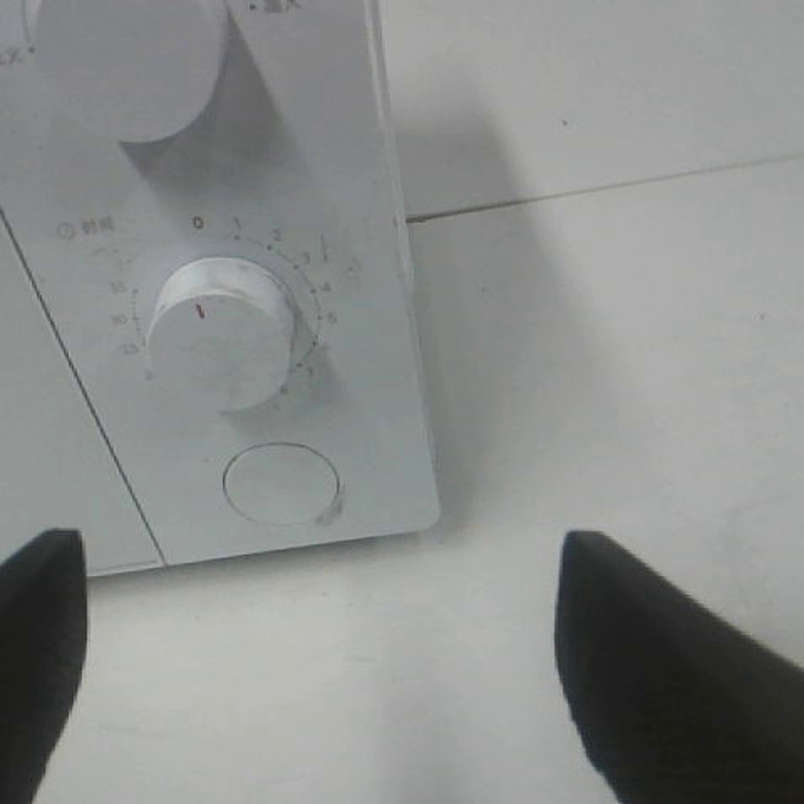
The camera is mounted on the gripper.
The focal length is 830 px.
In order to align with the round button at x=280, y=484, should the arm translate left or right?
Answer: Left
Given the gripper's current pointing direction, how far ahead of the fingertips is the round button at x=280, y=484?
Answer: 5 inches
